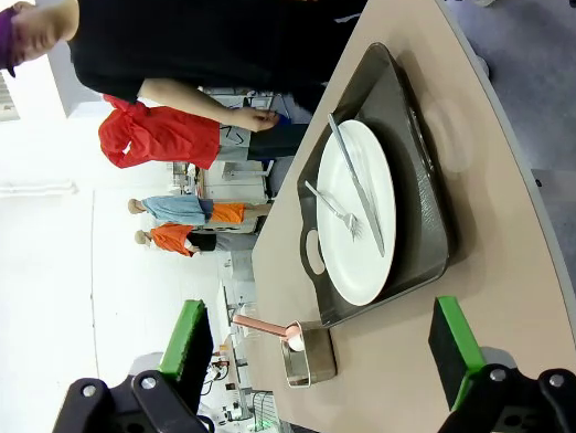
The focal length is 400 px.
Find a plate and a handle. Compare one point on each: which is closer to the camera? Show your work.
Plate: pixel (358, 270), depth ~ 56.1 cm
Handle: pixel (245, 321), depth ~ 75.2 cm
Compare the depths: 56.1 < 75.2
Answer: plate
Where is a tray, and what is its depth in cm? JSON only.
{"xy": [375, 98], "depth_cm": 50.8}
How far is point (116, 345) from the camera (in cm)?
370.5
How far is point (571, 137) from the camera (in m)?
1.106
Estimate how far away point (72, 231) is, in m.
3.912
